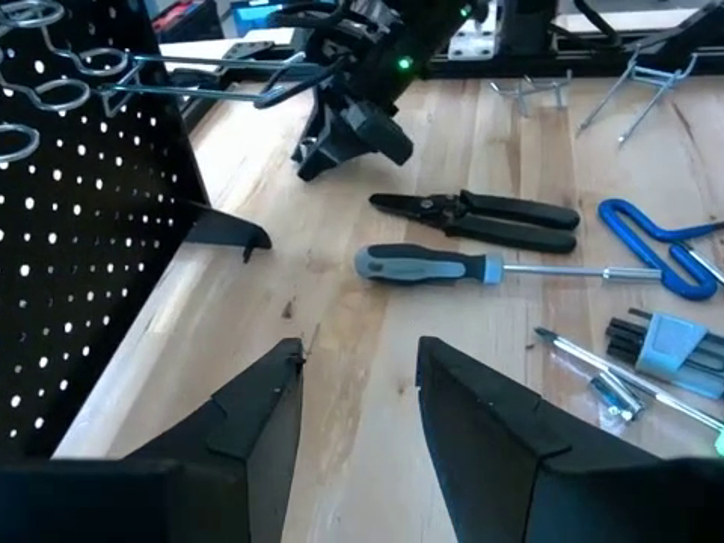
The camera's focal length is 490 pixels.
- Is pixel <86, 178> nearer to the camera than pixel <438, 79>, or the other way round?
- pixel <86, 178>
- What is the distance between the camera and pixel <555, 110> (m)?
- roughly 0.51 m
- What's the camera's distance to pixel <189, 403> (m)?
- roughly 0.31 m
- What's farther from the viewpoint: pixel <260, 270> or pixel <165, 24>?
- pixel <165, 24>
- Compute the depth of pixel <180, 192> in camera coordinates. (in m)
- roughly 0.39 m
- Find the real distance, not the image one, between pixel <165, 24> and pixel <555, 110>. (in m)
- roughly 2.12 m
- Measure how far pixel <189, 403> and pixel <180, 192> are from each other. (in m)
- roughly 0.17 m
